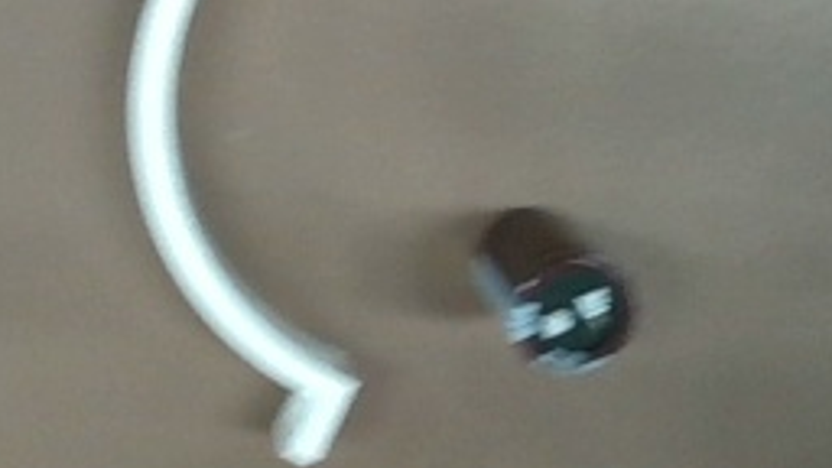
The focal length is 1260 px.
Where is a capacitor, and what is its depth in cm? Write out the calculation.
Position in the image: (560, 300)
Edges: (507, 334), (590, 251)
Span in pixels = √((590 − 507)² + (334 − 251)²) = 117 px
True span ≈ 2.7 cm
Depth = focal length × true span ÷ span in pixels = 1260 × 2.7 ÷ 117 = 29.1 cm
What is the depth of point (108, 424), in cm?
35.0
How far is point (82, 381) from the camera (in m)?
0.347
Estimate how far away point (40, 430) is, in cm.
35.0
